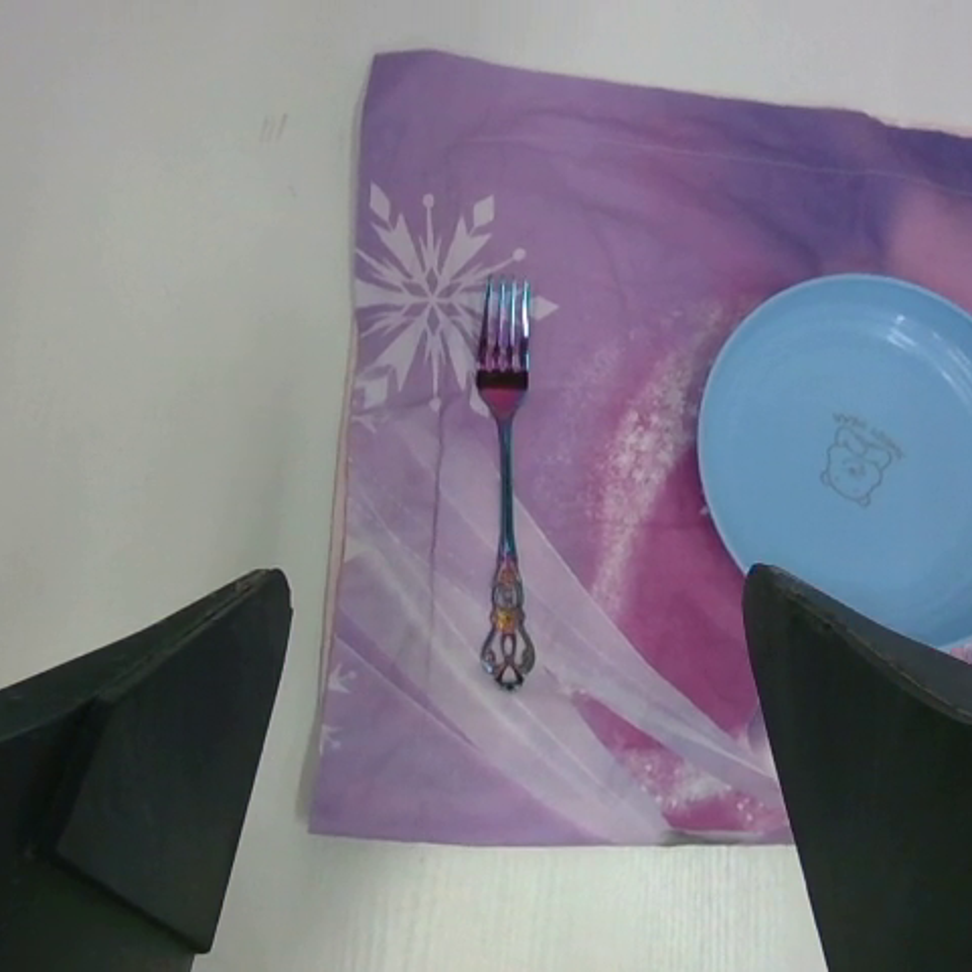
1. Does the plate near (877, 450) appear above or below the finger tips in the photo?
Above
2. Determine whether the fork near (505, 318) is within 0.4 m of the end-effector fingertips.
Yes
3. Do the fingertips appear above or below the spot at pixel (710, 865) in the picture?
Above
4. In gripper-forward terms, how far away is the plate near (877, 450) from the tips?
Approx. 0.209 m
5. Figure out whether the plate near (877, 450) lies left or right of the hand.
Right
